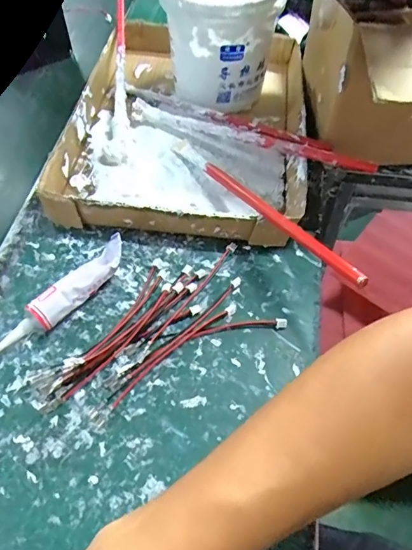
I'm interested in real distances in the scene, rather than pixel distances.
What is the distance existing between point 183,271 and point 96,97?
27.4 centimetres

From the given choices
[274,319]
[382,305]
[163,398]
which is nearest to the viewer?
[163,398]

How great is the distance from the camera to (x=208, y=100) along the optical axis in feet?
1.633

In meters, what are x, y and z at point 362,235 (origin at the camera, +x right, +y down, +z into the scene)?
(0.338, -0.084, 0.946)

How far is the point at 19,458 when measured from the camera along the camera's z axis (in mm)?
295

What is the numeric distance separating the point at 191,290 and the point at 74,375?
112mm

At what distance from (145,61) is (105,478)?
19.46 inches

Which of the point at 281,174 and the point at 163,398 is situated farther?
the point at 281,174

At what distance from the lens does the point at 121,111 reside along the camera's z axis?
483 millimetres

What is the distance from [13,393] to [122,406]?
8.1 centimetres

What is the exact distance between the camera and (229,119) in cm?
46.0

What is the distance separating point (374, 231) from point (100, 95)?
648mm

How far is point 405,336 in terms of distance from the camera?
0.225m

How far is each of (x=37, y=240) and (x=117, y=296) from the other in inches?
3.96

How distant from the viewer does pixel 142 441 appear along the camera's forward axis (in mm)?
301

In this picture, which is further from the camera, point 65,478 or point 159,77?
point 159,77

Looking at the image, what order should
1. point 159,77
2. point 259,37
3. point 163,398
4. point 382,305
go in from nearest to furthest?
point 163,398, point 259,37, point 159,77, point 382,305

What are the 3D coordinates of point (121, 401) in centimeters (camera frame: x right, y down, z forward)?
(-6.1, 9.2, 31.7)

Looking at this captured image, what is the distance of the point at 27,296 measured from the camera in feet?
1.206

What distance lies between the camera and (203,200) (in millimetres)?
424

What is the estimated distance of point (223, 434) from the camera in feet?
1.001

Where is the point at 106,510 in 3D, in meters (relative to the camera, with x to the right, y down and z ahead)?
(-0.063, 0.149, 0.278)

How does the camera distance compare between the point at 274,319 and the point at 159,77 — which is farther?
the point at 159,77
